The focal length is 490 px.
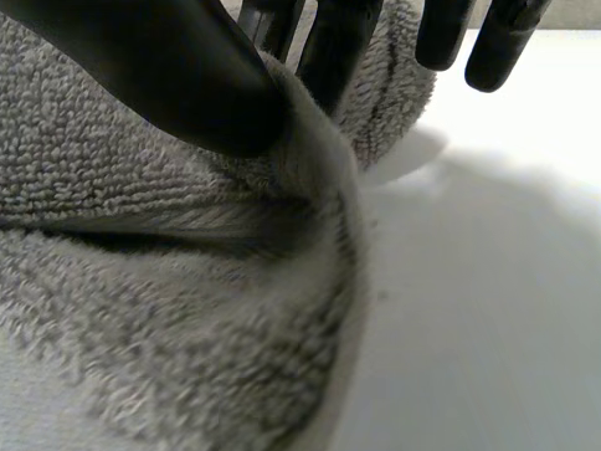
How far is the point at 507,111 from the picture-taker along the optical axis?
0.406 m

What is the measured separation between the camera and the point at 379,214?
1.085ft

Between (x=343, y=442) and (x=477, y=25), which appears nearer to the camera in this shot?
(x=343, y=442)

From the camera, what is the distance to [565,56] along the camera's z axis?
0.468m

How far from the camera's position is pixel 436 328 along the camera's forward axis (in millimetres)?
260

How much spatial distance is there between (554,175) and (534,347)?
0.482ft

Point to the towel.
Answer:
(126, 311)

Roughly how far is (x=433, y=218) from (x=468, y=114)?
0.136 meters

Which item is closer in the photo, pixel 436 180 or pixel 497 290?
pixel 497 290

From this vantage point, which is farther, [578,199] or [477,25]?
[477,25]

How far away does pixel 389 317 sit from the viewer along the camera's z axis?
269 mm

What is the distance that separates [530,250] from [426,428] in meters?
0.130

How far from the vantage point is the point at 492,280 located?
279mm

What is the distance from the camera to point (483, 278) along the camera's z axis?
11.05 inches

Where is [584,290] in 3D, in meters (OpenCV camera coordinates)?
(0.153, 0.035, 0.267)

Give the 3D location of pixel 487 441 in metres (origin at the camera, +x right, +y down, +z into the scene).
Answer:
(0.080, 0.092, 0.216)

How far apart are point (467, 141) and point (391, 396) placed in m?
0.225

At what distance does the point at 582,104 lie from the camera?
401mm
